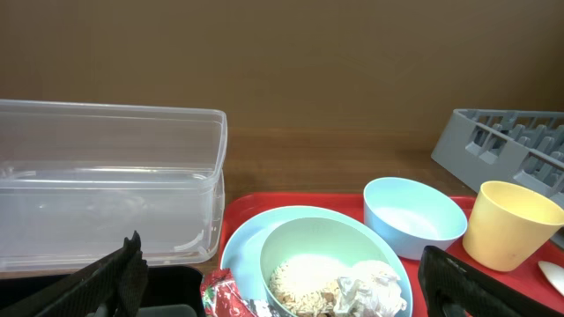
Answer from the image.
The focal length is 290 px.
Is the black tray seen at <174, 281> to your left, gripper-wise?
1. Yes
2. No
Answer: 1
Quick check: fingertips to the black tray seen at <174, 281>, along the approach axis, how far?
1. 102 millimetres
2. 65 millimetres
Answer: 1
